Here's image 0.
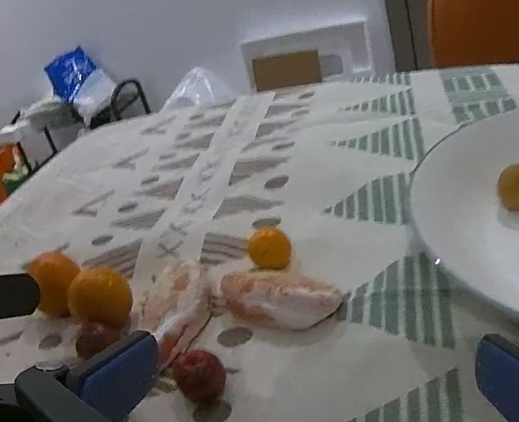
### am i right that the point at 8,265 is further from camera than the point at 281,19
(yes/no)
no

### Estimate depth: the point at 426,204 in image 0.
24.3 centimeters

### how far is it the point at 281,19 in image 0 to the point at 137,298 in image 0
154.8 centimeters

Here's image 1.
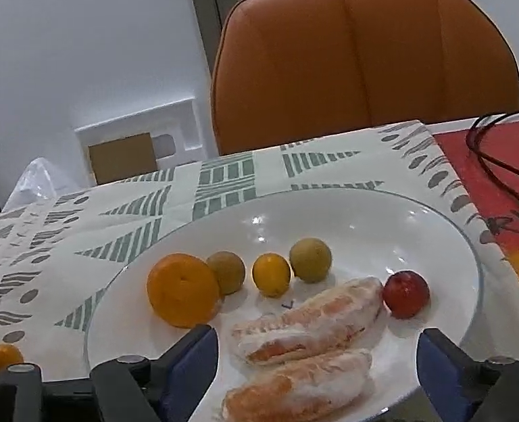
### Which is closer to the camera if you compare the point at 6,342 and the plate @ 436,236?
the plate @ 436,236

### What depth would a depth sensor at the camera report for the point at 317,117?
74.4 centimeters

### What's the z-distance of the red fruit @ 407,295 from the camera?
24.2 centimeters

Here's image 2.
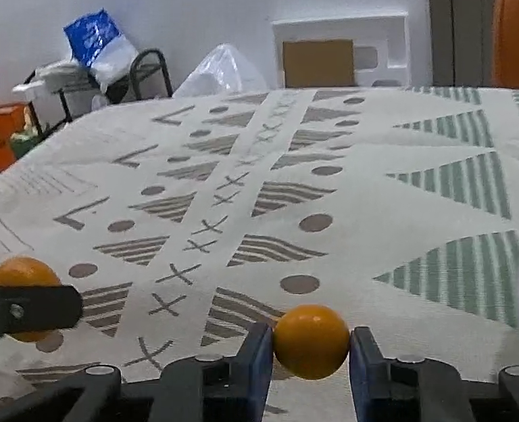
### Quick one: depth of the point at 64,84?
187.4 centimeters

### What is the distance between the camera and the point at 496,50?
51.9 centimeters

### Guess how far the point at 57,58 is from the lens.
202.2 centimeters

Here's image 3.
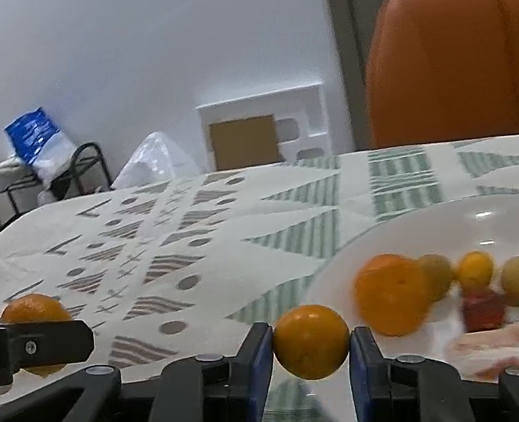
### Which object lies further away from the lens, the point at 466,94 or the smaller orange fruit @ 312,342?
the point at 466,94

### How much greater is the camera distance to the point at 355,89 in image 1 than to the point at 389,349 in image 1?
52.7 centimeters

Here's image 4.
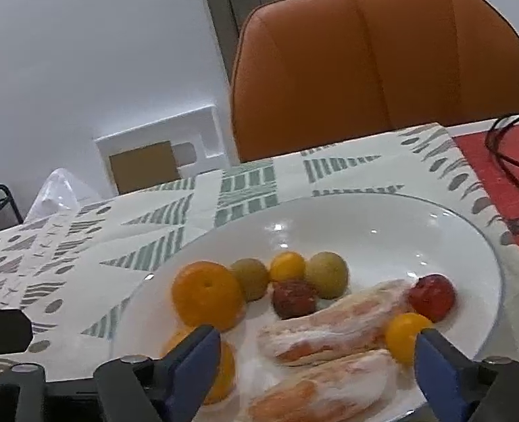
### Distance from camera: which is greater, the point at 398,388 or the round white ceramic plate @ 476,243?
the round white ceramic plate @ 476,243

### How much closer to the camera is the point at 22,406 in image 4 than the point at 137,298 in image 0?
22.8 centimeters

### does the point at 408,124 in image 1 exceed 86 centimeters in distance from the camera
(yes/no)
no

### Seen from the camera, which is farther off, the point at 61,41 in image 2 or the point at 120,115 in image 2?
the point at 61,41 in image 2

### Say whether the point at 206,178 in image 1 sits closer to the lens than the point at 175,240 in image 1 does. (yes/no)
no

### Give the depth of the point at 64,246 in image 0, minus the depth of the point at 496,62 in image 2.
-15.4 centimeters

